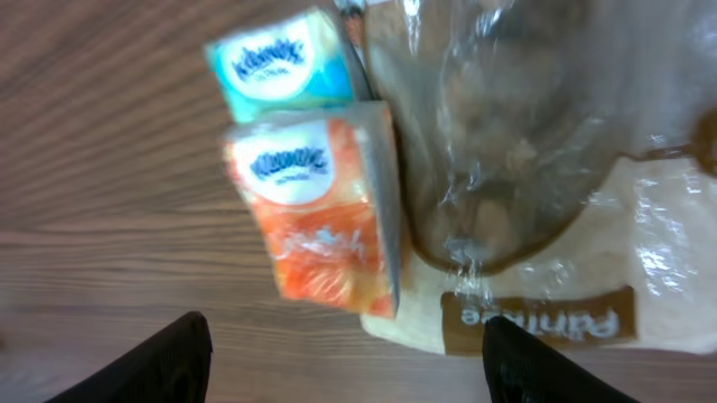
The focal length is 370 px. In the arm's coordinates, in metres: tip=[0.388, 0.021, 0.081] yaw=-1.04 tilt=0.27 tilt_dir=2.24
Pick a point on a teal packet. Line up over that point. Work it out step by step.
Teal packet: pixel (285, 65)
Spot straight below the gripper: (379, 265)
Error right in the picture ≈ -0.041 m
Error up in the picture ≈ 0.059 m
Picture right, in the arm's axes = (cos(yaw), sin(yaw)) = (cos(-1.04), sin(-1.04)) = (0.506, -0.862)
Picture up, in the arm's axes = (-sin(yaw), cos(yaw)) = (0.862, 0.506)
Move = error right × picture right + error up × picture up = -0.041 × (0.506, -0.862) + 0.059 × (0.862, 0.506) = (0.030, 0.065) m
New position = tip + move = (0.388, 0.021) + (0.030, 0.065) = (0.418, 0.086) m
Length of the move = √(0.030² + 0.065²) = 0.072 m
Lined up to begin with (within 0.02 m)? 0.072 ≥ 0.02, so no
